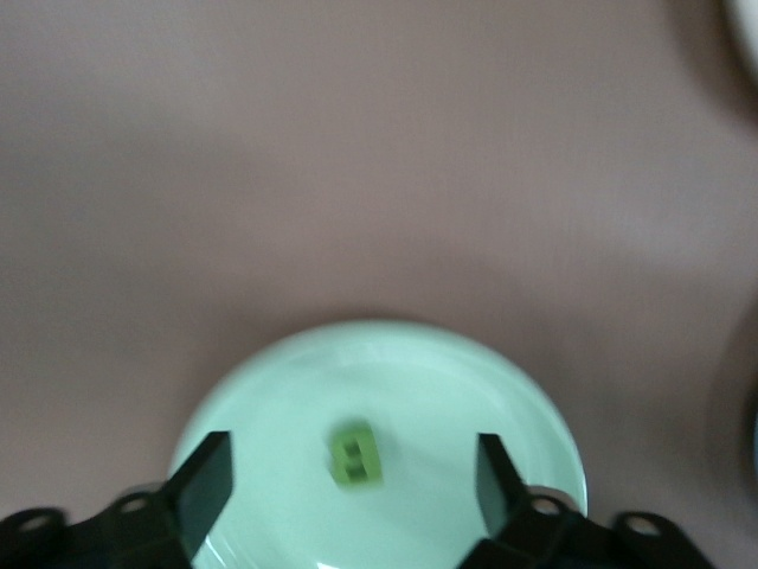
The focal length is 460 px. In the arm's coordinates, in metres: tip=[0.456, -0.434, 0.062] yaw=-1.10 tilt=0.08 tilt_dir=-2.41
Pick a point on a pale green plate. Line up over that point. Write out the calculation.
Pale green plate: pixel (428, 388)
Spot straight below the gripper: (359, 395)
Offset right in the picture: about 0.034 m
Offset up in the picture: about 0.004 m
Picture right, in the arm's axes = (cos(yaw), sin(yaw)) = (cos(-1.10), sin(-1.10)) = (0.454, -0.891)
Picture up, in the arm's axes = (-sin(yaw), cos(yaw)) = (0.891, 0.454)
Move = offset right * picture right + offset up * picture up = 0.034 * (0.454, -0.891) + 0.004 * (0.891, 0.454) = (0.019, -0.028) m
Target = tip + move = (0.456, -0.434) + (0.019, -0.028) = (0.475, -0.462) m
Distance to move = sqrt(0.019^2 + (-0.028)^2) = 0.034 m
Lined up before the move (within 0.02 m)? 0.034 >= 0.02, so no
